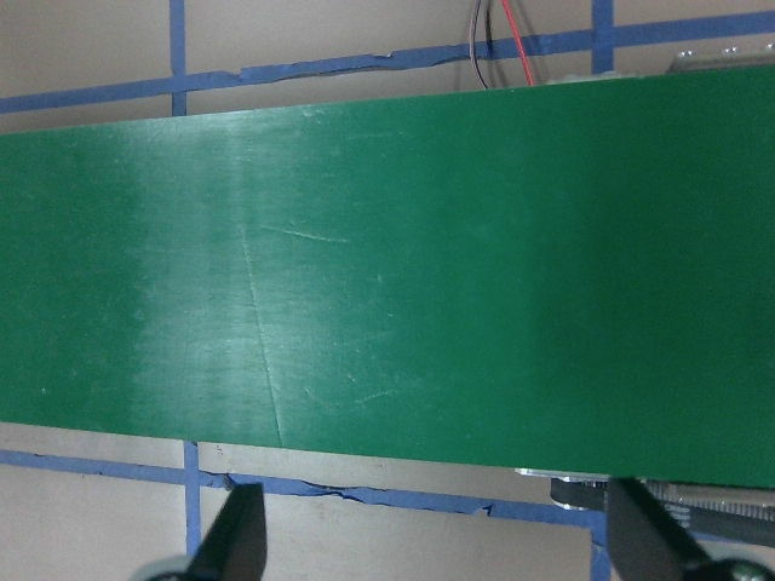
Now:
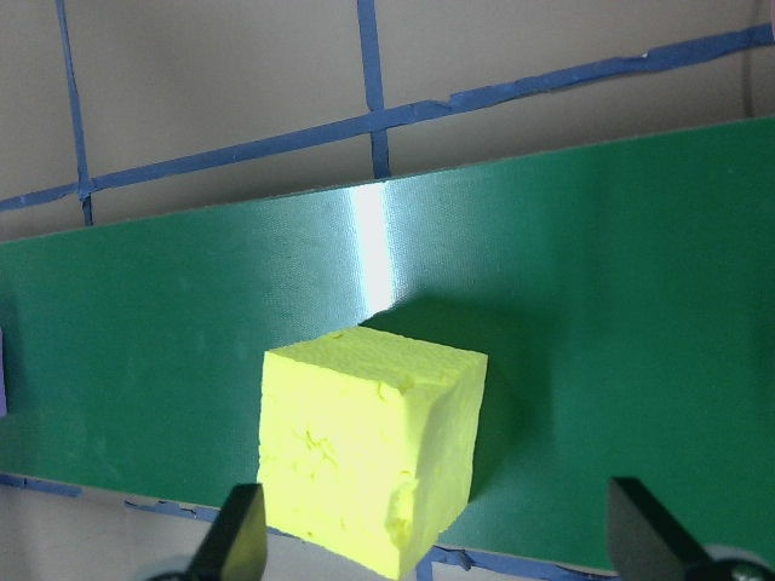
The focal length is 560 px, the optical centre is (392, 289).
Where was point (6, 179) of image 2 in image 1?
out of view
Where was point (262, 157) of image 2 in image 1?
[71, 106]
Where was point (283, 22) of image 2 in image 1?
out of view
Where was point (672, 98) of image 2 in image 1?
[406, 92]
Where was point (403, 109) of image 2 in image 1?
[201, 76]
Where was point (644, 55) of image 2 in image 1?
[389, 55]
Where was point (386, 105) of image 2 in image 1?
[187, 71]
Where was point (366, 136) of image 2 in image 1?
[168, 96]
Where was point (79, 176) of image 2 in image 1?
out of view
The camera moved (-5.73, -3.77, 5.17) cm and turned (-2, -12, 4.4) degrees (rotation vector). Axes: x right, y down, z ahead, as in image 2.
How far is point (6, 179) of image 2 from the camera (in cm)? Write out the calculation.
Same point in image 1: out of view, so can't triangulate
Depth ~ 44.9 cm
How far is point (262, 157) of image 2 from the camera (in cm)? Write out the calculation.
Same point in image 1: (71, 106)
Lens distortion: small
Without the rotation = (71, 106) rotated by (2, 12, -4.4) degrees = (197, 121)
Parallax in x = 197 - 262 = -65 px
Pixels from centre = 197 - 392 = -195 px
Depth = (focal length * move right - pixels from centre * move ahead) / parallax = (560 * (-5.73) - (-195) * 5.17) / (-65) = (-3208.8 - (-1008.15)) / (-65) = -2200.65 / (-65) = 33.9 cm
